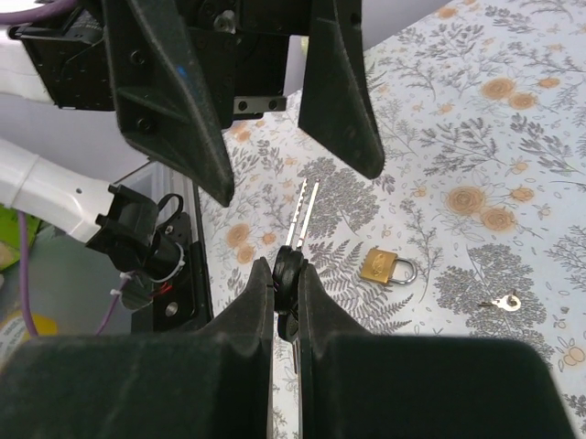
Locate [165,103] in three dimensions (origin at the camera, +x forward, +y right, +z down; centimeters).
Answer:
(15.1, -5.4, -5.1)

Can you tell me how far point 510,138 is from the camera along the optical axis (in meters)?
0.421

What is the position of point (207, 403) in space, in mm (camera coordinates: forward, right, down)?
(33, -8, 17)

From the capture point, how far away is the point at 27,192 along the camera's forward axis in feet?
1.230

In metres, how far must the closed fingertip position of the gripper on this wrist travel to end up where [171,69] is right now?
0.089

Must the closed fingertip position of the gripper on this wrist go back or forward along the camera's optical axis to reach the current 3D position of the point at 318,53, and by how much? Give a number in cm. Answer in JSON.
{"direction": "forward", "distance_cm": 3.8}

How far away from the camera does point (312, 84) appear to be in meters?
0.196

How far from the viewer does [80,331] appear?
561 millimetres

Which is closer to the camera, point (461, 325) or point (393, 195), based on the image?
point (461, 325)

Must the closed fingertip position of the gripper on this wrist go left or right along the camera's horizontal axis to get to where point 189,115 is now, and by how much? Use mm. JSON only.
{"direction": "left", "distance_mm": 38}

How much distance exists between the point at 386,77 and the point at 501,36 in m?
0.168

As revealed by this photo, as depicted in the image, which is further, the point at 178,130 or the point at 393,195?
the point at 393,195

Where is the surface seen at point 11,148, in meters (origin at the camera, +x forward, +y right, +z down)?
(0.373, -0.296, -0.079)

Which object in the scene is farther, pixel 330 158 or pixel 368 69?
pixel 368 69

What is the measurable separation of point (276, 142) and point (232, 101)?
16.48 inches

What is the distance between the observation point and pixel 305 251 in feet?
1.501

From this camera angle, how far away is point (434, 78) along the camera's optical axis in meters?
0.531

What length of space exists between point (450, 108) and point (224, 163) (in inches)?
17.70

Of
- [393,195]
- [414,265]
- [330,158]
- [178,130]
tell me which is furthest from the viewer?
[330,158]

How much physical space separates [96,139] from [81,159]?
0.201ft

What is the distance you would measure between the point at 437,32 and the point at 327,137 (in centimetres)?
52.5

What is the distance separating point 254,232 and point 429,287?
0.250 metres

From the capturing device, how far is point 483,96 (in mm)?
473

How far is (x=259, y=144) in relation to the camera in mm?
625

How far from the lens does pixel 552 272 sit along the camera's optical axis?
0.327 meters

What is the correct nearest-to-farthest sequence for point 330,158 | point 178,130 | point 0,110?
1. point 178,130
2. point 330,158
3. point 0,110

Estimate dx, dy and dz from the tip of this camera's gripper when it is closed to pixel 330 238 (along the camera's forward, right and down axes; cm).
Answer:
(30.4, 4.8, -0.1)
